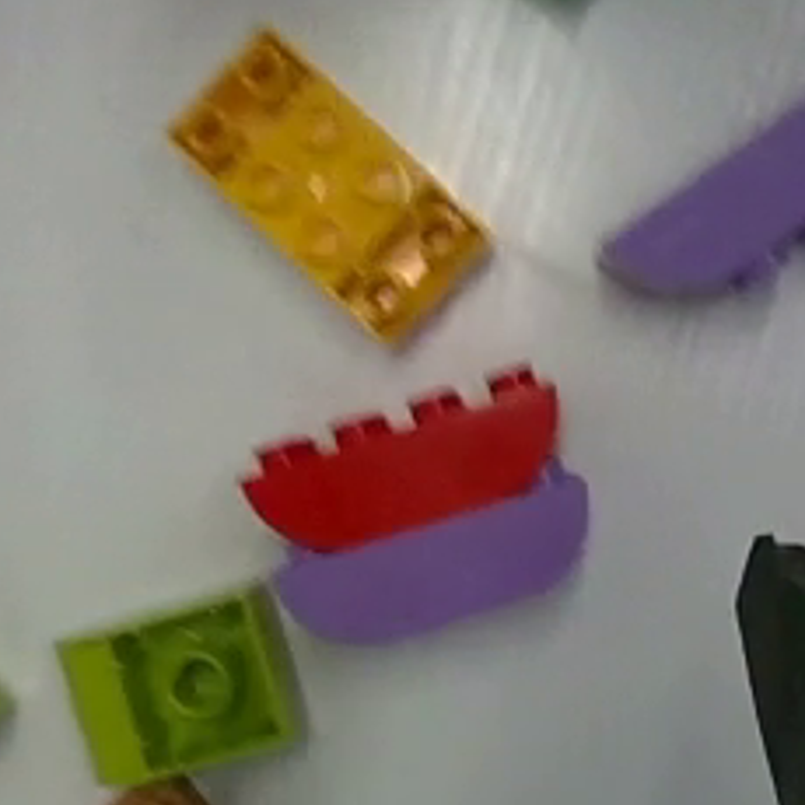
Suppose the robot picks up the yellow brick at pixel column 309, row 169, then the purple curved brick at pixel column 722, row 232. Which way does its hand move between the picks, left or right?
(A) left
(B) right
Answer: (B) right
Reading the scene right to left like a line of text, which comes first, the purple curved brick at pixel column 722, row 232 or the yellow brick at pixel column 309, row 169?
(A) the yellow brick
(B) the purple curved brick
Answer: (B) the purple curved brick
